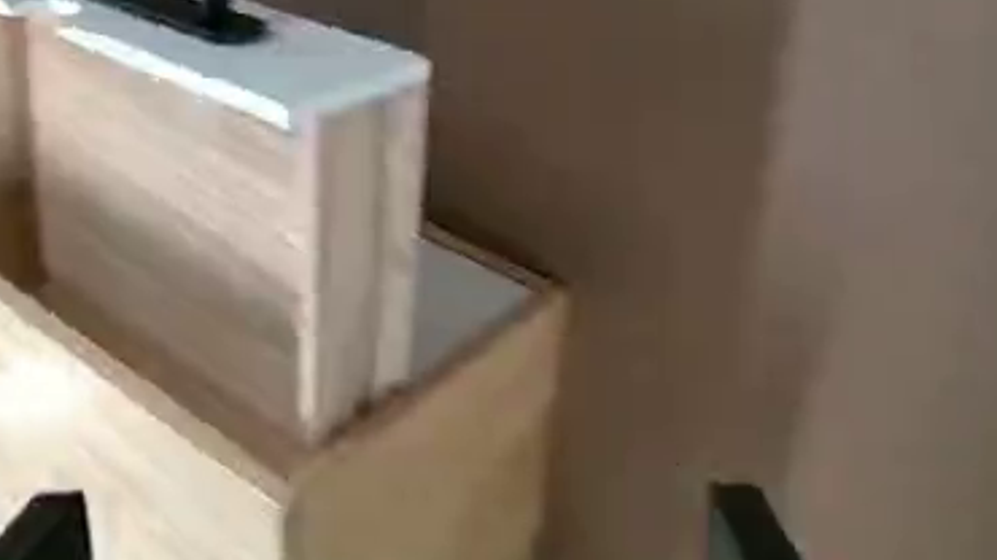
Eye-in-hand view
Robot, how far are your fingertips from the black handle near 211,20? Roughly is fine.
Approximately 12 in
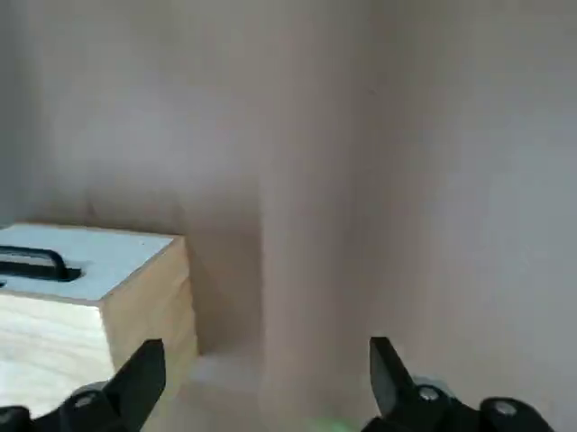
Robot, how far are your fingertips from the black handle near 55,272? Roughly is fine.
Approximately 17 in
